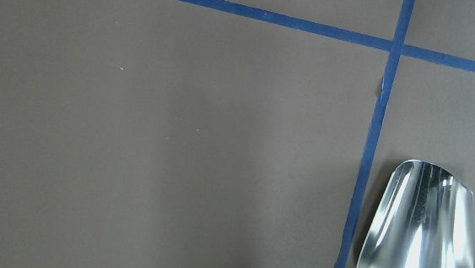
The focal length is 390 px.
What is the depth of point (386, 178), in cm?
35.3
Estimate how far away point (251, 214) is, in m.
0.36
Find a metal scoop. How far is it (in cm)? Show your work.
Pixel: (418, 246)
Endpoints: (370, 226), (472, 226)
Apparent size = 472 − 370 = 102 px
Real size ≈ 8.8 cm
Distance = focal length × real size ÷ apparent size = 390 × 8.8 ÷ 102 = 33.6 cm
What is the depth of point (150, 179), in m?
0.36
